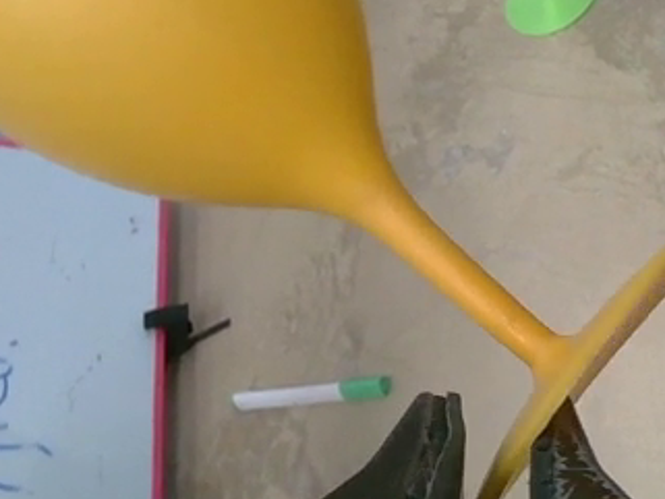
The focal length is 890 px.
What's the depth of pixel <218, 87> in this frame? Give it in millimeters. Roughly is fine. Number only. 157
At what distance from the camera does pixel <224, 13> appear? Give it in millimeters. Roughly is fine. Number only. 154
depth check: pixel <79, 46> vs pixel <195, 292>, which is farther pixel <195, 292>
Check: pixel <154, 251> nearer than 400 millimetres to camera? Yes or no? no
